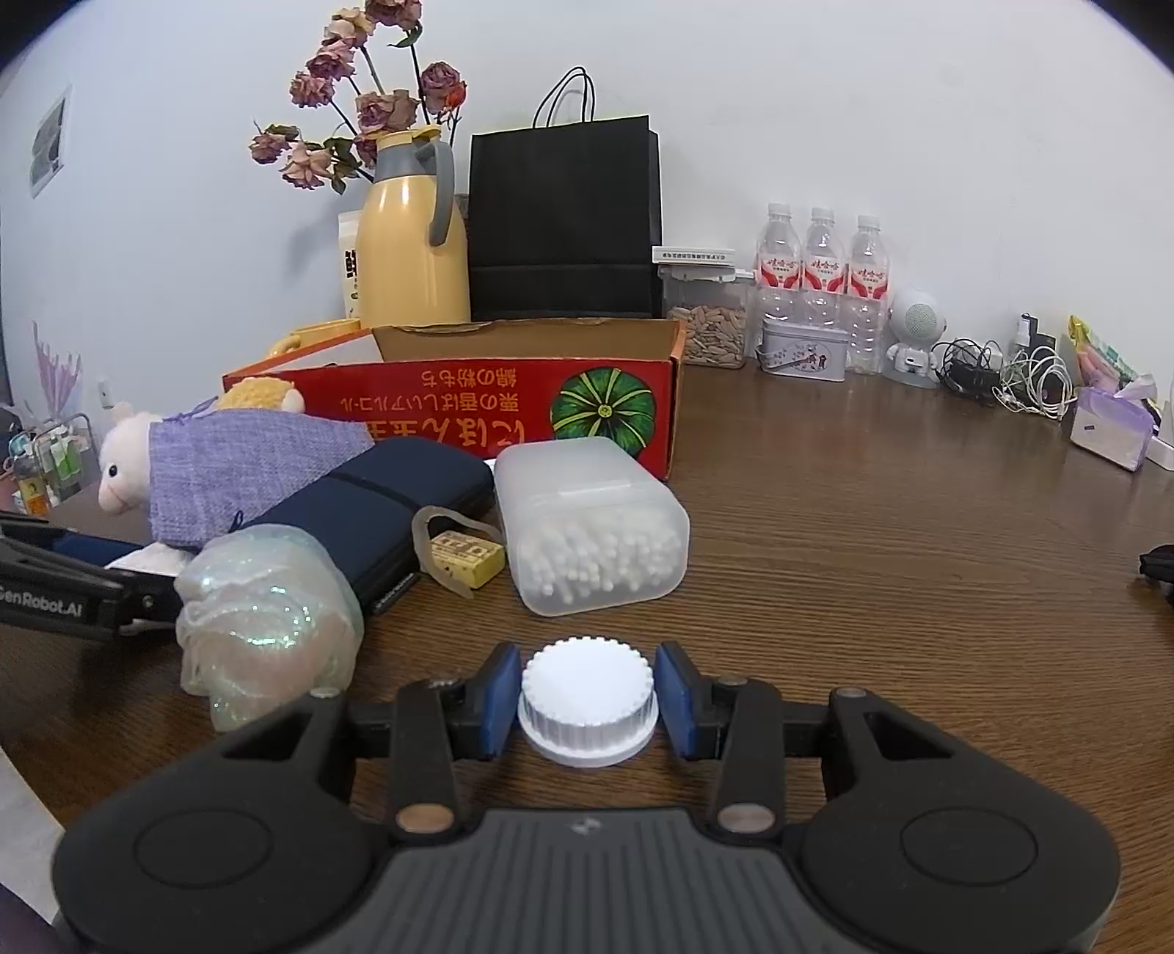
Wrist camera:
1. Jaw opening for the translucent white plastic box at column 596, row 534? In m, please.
0.064 m
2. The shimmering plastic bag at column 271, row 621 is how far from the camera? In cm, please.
12.2 cm
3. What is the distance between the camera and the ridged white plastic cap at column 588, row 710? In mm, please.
125 mm
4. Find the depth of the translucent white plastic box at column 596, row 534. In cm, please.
19.0 cm
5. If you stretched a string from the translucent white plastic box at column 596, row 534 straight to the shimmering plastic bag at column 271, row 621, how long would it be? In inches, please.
4.4 in
